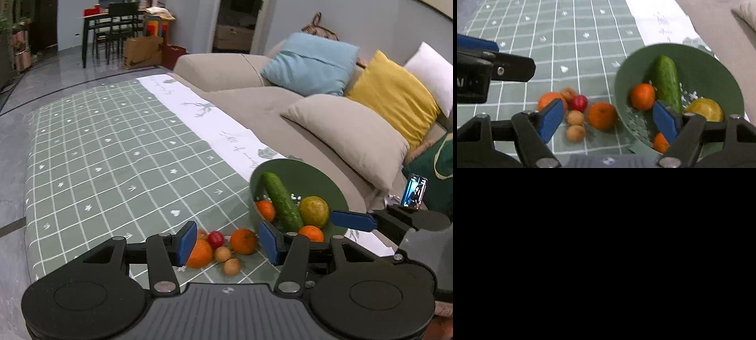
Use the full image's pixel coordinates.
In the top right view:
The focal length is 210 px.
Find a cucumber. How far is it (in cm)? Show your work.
Position in the image: (667, 84)
Opposite edges: (655, 90), (679, 82)
Span in pixels = √((679 - 655)² + (90 - 82)²) = 25 px
Real span ≈ 3.9 cm
Distance from the camera = focal length × real span / span in pixels = 210 × 3.9 / 25 = 32.8 cm
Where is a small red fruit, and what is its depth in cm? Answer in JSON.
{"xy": [579, 103], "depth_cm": 31.8}
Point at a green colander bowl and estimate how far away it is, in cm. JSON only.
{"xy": [710, 66], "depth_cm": 32.0}
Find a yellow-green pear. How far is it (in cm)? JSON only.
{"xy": [706, 110], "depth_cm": 26.7}
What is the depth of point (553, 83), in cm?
36.7
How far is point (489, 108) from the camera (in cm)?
31.8
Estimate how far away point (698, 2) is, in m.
0.601
